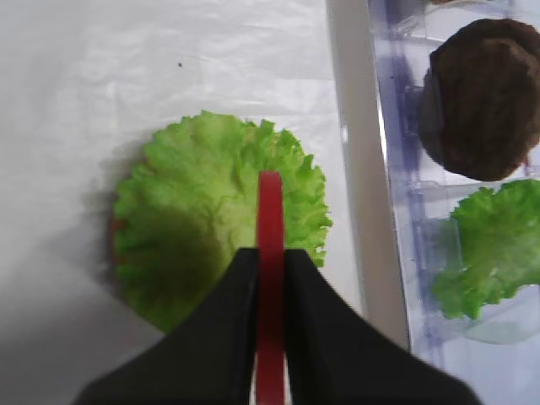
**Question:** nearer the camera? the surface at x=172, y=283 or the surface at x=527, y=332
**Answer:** The surface at x=172, y=283.

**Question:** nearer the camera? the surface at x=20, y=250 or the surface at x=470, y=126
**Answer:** The surface at x=20, y=250.

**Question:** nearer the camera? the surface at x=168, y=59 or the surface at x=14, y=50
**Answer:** The surface at x=14, y=50.

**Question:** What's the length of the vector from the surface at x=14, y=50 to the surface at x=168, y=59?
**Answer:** 6.9 centimeters.

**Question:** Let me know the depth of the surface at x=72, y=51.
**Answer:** 19.7 centimeters.

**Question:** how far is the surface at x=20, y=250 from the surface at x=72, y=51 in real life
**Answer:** 9.4 centimeters.

